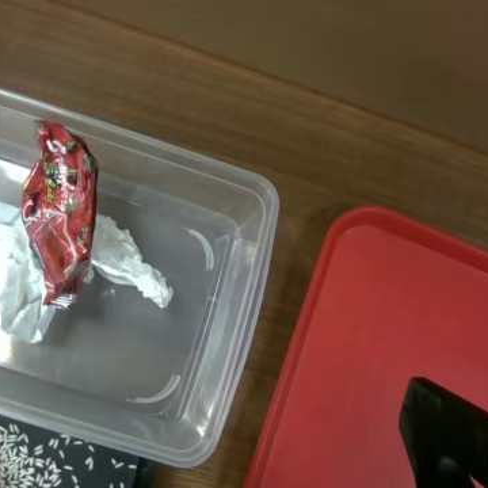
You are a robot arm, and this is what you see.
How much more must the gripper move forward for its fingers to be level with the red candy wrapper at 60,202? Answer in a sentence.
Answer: Along the tool axis, the red candy wrapper at 60,202 sits beyond the tool tip by 223mm.
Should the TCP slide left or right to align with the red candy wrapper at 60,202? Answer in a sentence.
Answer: The side of the gripper that the red candy wrapper at 60,202 is on is the left.
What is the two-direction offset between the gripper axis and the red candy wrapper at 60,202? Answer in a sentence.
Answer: In the end effector's frame, pointing the fingers straight at the red candy wrapper at 60,202 calls for a shift of 93mm to the left and 39mm down.
